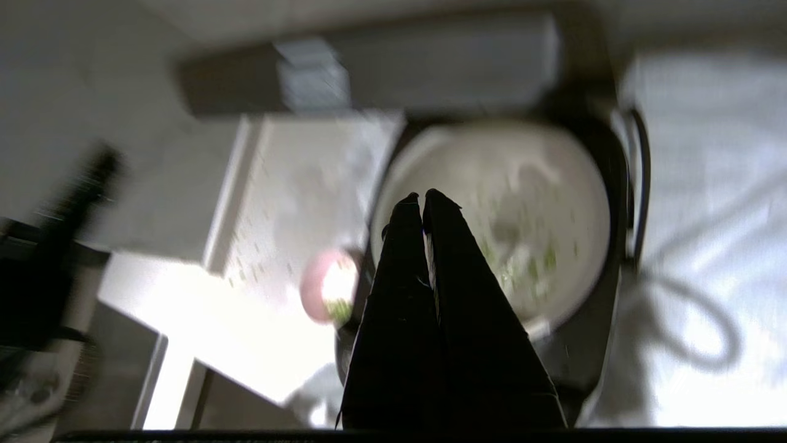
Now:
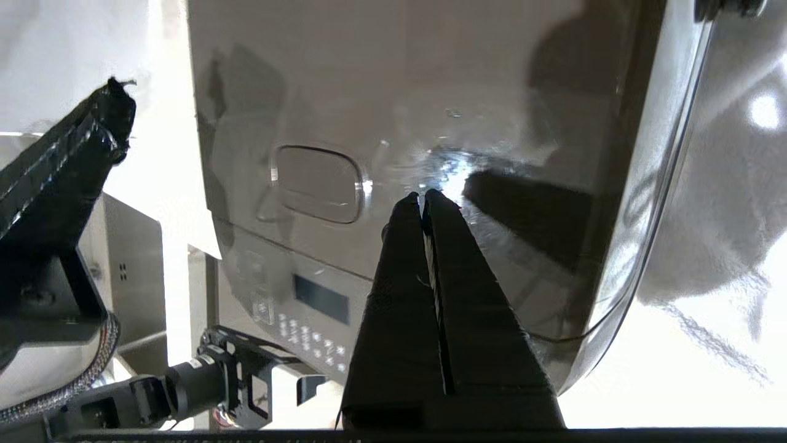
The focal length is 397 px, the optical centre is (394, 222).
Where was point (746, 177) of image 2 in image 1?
[654, 345]
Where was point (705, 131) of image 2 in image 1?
[631, 316]
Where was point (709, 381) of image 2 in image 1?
out of view
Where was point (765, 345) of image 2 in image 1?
out of view
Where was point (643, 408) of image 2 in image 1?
out of view
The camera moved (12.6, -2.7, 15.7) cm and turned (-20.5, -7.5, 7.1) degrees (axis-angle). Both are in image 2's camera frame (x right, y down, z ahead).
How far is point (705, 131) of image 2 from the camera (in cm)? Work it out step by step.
In image 1: (631, 316)
Lens distortion: small
Corrected for the turn = (631, 316) rotated by (20.5, 7.5, -7.1) degrees = (708, 138)
Shift in y = 138 - 131 = 7 px, too small to triangulate
Estimated depth: about 23.6 cm
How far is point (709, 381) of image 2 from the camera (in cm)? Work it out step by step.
In image 1: out of view, so can't triangulate
Estimated depth: about 26.3 cm
